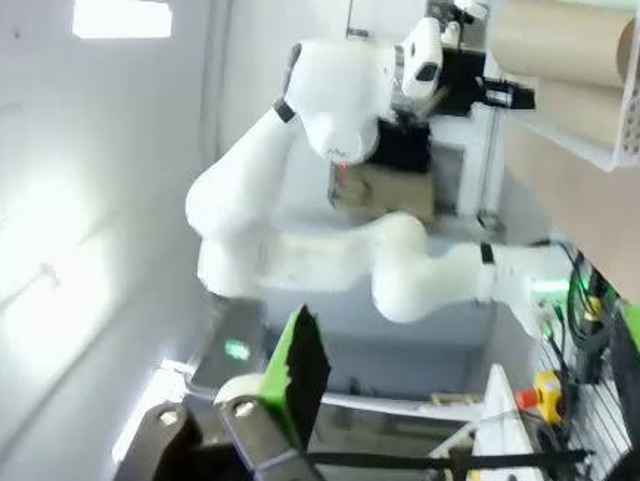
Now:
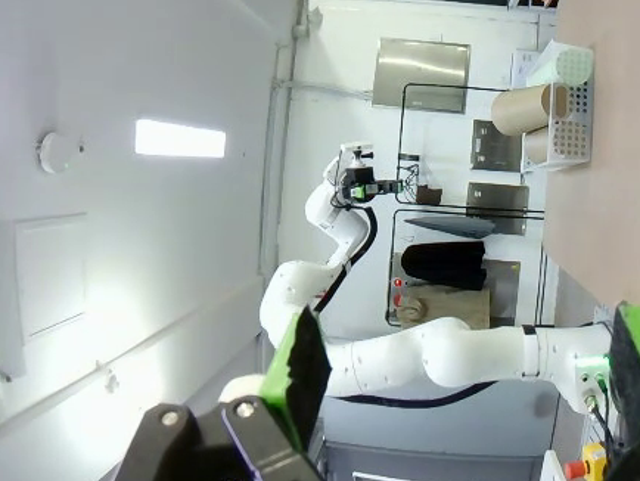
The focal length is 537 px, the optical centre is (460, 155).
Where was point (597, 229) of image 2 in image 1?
[575, 161]
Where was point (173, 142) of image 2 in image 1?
[113, 20]
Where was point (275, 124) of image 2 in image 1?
out of view
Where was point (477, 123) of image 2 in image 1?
[429, 0]
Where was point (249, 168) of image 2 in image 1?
[193, 42]
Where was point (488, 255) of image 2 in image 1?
[433, 138]
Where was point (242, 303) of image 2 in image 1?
[183, 183]
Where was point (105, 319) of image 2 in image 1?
[44, 215]
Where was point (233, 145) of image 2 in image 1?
[178, 22]
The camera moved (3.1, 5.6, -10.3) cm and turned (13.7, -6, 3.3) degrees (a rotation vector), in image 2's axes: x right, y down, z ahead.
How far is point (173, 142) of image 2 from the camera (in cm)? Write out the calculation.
In image 1: (113, 20)
Lens distortion: too large to triangulate
Depth: about 253.8 cm
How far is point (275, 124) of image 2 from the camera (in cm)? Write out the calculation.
In image 1: out of view, so can't triangulate
Depth: about 419.9 cm
